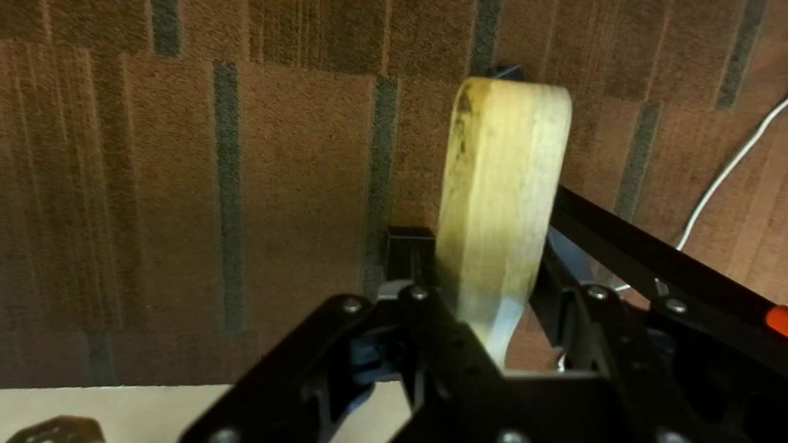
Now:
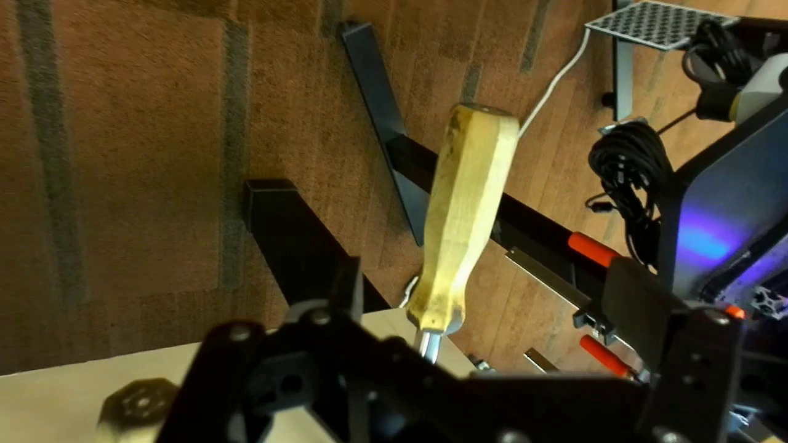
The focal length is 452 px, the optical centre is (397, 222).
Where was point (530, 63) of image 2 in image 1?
[732, 98]
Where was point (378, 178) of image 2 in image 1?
hidden
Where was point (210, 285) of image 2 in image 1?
hidden
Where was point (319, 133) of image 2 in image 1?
hidden
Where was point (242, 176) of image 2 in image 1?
[384, 223]
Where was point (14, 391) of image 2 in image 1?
[116, 405]
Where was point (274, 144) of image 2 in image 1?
[417, 193]
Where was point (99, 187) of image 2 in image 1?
[261, 228]
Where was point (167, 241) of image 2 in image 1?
[313, 282]
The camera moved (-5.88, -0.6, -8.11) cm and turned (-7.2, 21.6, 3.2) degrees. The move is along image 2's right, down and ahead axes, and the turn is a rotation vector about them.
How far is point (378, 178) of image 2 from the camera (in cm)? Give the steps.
In image 1: hidden, so can't triangulate
Estimated depth ≈ 121.2 cm
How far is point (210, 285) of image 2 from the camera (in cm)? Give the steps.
In image 1: hidden, so can't triangulate
Estimated depth ≈ 111.1 cm
